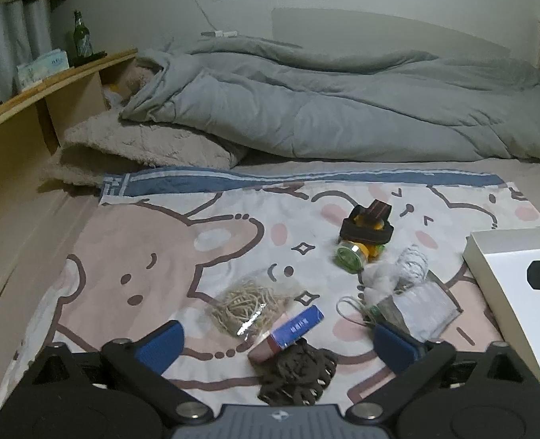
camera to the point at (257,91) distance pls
The camera is 70.7 centimeters from the point at (257,91).
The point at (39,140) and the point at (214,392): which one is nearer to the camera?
the point at (214,392)
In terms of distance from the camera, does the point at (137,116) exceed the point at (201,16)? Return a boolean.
false
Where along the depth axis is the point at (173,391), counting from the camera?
That's 6.4 centimeters.
